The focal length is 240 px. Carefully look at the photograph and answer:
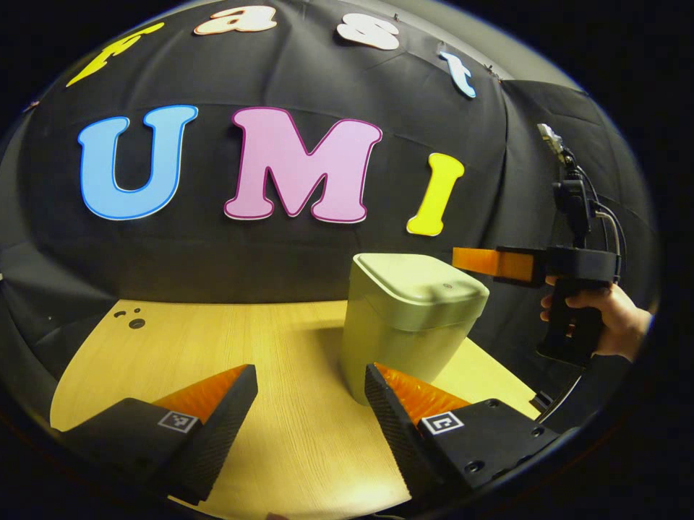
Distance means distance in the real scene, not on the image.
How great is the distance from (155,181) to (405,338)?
0.578 metres

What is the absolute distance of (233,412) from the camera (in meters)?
0.082

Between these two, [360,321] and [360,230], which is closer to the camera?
[360,321]

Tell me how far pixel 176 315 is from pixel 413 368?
0.610 meters

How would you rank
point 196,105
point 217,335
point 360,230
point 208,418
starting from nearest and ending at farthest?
point 208,418 < point 196,105 < point 217,335 < point 360,230

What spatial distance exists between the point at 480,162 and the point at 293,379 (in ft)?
3.273

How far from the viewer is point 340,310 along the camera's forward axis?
27.63 inches

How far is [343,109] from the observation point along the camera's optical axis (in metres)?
0.456

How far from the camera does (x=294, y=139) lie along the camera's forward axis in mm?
440

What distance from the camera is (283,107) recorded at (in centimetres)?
39.8

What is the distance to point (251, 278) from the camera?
0.578 meters

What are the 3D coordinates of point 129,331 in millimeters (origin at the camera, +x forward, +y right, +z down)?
(373, -553, 214)

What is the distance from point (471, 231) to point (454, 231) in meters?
0.117

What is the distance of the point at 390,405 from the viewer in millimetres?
95

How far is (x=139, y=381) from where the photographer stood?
257 mm

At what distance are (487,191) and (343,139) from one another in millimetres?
656

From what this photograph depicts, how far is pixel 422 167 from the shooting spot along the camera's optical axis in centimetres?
61.4

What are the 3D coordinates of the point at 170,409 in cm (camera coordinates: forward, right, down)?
(6.1, -7.7, 8.0)

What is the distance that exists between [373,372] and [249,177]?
473 mm

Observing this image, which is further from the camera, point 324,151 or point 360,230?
point 360,230

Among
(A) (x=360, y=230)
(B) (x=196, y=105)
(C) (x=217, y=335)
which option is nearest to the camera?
(B) (x=196, y=105)

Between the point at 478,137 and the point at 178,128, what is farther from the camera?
the point at 478,137

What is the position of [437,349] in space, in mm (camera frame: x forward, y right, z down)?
(337, 155, 163)
